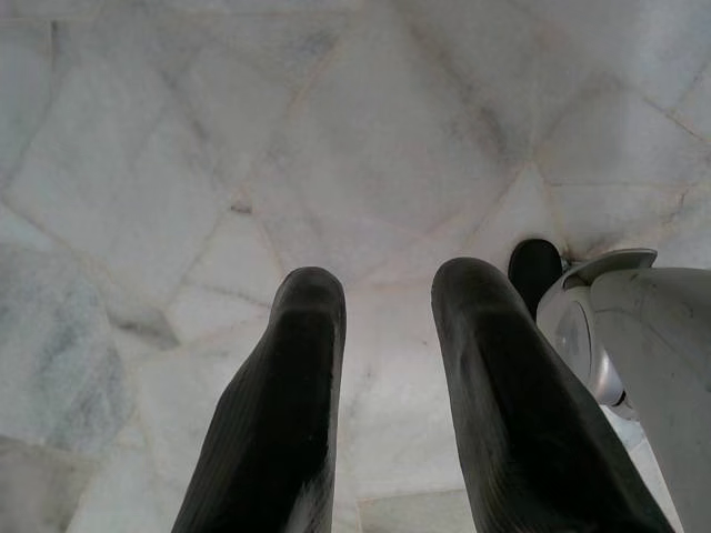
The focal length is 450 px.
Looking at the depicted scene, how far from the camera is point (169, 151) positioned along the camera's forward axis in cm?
65.8

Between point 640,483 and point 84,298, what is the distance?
780 mm

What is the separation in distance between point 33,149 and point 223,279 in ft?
1.155

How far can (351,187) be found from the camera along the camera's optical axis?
63.4 cm

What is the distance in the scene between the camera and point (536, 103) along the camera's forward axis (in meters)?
0.600

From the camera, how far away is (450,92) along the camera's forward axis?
0.609m

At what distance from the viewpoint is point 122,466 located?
0.720m

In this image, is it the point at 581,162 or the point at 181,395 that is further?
the point at 181,395

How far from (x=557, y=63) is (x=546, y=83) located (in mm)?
29

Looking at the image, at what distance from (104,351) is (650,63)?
882mm

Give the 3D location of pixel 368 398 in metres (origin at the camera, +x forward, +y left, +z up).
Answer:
(0.663, -0.013, -0.195)

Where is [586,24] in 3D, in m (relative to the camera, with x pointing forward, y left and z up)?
(0.592, -0.299, 0.317)

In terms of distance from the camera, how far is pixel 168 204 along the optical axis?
0.666 m

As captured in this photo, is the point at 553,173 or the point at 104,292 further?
the point at 104,292

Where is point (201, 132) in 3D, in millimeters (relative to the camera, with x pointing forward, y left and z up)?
(649, 227, 191)

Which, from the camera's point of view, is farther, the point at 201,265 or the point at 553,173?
the point at 201,265

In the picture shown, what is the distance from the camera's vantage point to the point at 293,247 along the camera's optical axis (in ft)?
2.138

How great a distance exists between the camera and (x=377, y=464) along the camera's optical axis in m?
0.673

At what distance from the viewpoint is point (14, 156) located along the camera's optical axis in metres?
0.683

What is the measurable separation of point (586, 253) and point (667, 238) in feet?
0.351

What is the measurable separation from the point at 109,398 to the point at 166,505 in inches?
7.68
